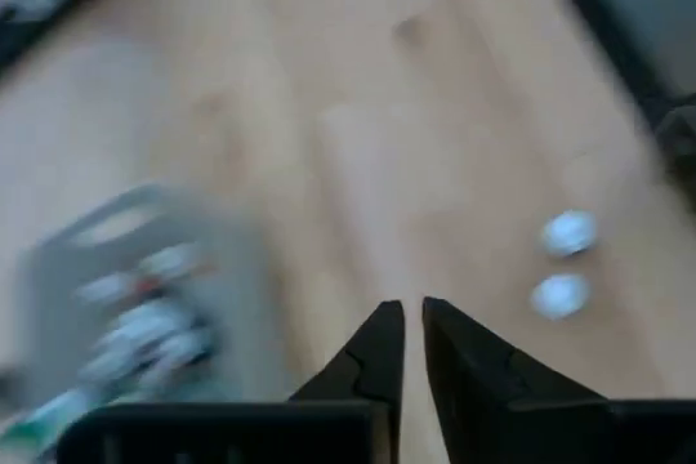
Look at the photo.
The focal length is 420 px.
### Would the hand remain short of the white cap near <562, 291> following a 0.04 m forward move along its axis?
yes

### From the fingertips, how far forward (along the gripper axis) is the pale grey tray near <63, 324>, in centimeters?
14.9 cm

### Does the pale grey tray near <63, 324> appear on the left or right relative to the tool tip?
left

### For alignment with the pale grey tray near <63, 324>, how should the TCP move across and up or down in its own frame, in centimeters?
22.1 cm left, 9.8 cm down

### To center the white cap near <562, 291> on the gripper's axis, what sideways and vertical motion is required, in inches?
3.4 in right, 1.7 in down

